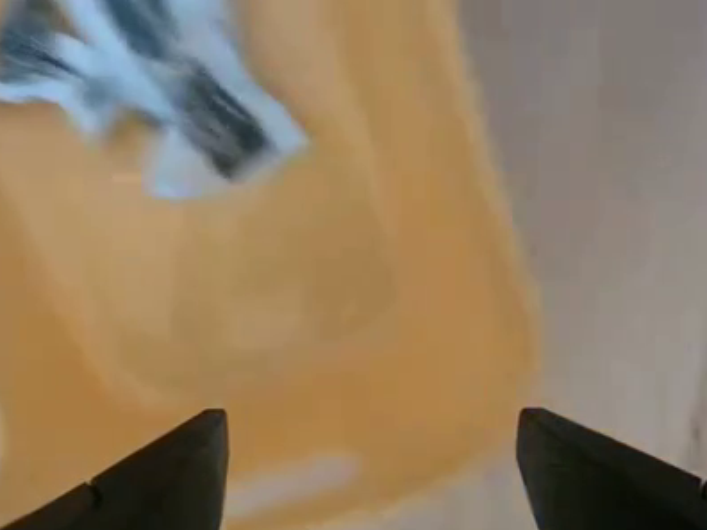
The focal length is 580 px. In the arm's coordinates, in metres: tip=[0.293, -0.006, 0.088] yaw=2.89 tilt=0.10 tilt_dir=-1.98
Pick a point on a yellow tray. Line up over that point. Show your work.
Yellow tray: at (279, 322)
Where the gripper would land: (344, 319)
Gap right in the image ≈ -0.023 m
Gap up in the image ≈ -0.001 m
Image right, in the arm's axes = (cos(yaw), sin(yaw)) = (cos(2.89), sin(2.89)) = (-0.969, 0.249)
Image up, in the arm's axes = (-sin(yaw), cos(yaw)) = (-0.249, -0.969)
Move = gap right · image right + gap up · image up = -0.023 · (-0.969, 0.249) + (-0.001) · (-0.249, -0.969) = (0.023, -0.005) m
Goal = tip + move = (0.293, -0.006) + (0.023, -0.005) = (0.316, -0.011) m
Length of the move = √(0.023² + (-0.005)²) = 0.024 m
Lined up to begin with (within 0.02 m)? 0.024 ≥ 0.02, so no
